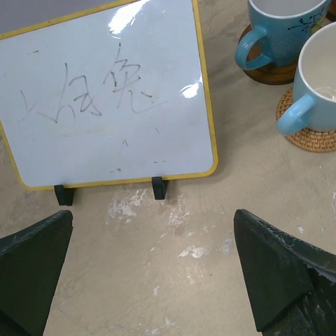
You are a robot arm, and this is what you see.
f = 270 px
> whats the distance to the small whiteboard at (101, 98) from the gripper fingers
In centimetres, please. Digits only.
23.2
